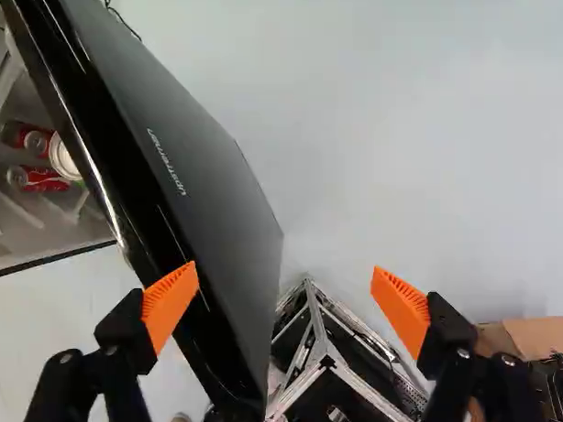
Point (465, 405) sits 7.6 centimeters from the camera.
Of point (435, 340) and point (501, 136), the more remote from the camera is point (501, 136).
Seen from the camera, point (336, 227) lies at a depth of 93.7 centimeters.
Point (501, 136) and point (379, 376) sit about 108.0 centimeters from each other.
Point (261, 128) appears at a camera distance of 93.9 centimeters.
The straight-line distance between point (308, 173) and point (435, 340) is 86.2 centimeters.
The camera's distance to point (379, 376) comes out to 62.8 centimeters.
